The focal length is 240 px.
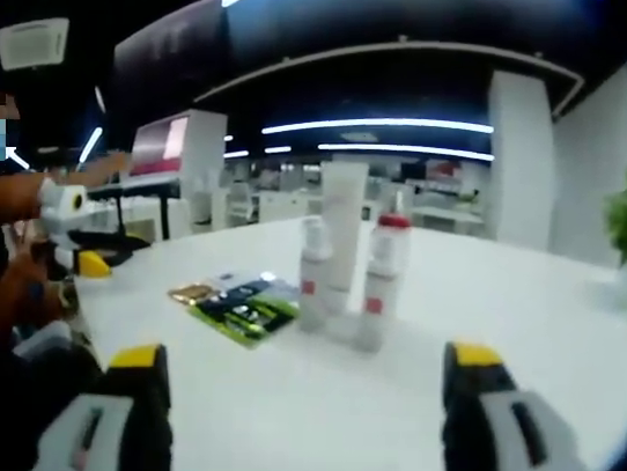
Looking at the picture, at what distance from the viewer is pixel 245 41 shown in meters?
2.185

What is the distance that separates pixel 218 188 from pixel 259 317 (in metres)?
4.055

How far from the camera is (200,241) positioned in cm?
62.4

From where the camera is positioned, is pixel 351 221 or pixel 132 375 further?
pixel 351 221

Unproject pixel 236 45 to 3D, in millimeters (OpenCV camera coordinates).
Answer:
(-956, -2437, 2272)

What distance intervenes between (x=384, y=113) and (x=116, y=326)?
4.938 metres

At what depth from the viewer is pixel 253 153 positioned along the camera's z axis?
16.896 ft

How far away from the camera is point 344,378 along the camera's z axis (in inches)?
7.22

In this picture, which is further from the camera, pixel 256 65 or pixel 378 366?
pixel 256 65

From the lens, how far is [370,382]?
0.177 metres

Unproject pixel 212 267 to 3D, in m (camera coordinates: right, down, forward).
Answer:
(-0.194, 0.061, 0.433)

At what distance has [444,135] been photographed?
4138 mm

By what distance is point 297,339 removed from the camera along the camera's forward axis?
240 mm

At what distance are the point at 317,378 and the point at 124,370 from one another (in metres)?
0.160

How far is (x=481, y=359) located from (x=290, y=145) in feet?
18.157

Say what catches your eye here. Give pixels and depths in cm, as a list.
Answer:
- white bench [287, 420]: 13.5 cm
- tall white tube [344, 235]: 28.3 cm
- red cap [395, 221]: 24.5 cm

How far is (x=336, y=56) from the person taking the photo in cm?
246.9

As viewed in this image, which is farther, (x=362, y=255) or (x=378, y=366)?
(x=362, y=255)
